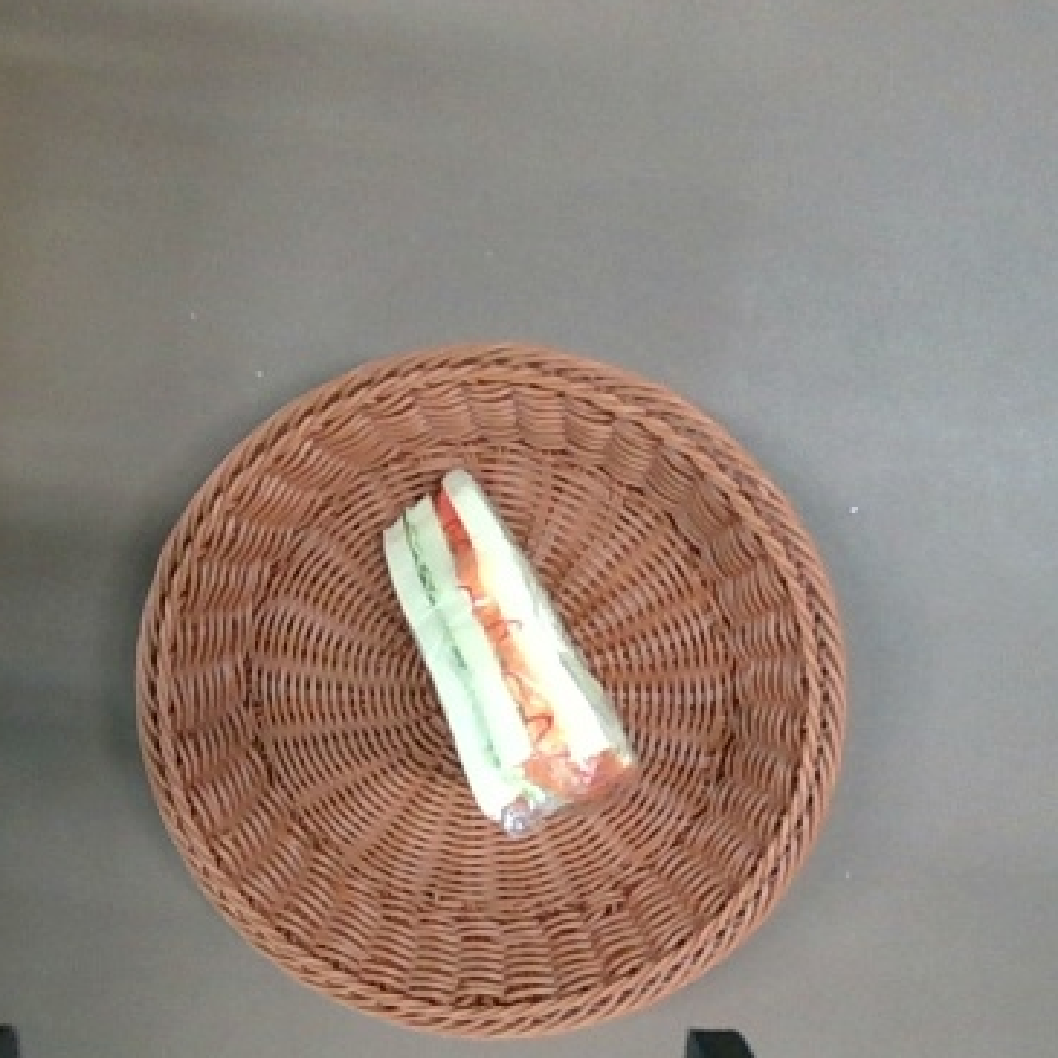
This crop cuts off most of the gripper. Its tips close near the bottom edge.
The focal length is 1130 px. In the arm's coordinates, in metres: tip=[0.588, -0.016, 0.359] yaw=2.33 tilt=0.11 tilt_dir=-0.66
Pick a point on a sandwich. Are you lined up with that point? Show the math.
Sandwich: pixel (505, 668)
Spot straight below the gripper: (485, 701)
Error right in the picture ≈ 0.007 m
Error up in the picture ≈ 0.011 m
Picture right, in the arm's axes = (cos(yaw), sin(yaw)) = (cos(2.33), sin(2.33)) = (-0.688, 0.725)
Picture up, in the arm's axes = (-sin(yaw), cos(yaw)) = (-0.725, -0.688)
Move = error right × picture right + error up × picture up = 0.007 × (-0.688, 0.725) + 0.011 × (-0.725, -0.688) = (-0.013, -0.002) m
Target = tip + move = (0.588, -0.016) + (-0.013, -0.002) = (0.575, -0.018) m
Length of the move = √((-0.013)² + (-0.002)²) = 0.013 m
Lined up (within 0.02 m)? 0.013 < 0.02, so yes
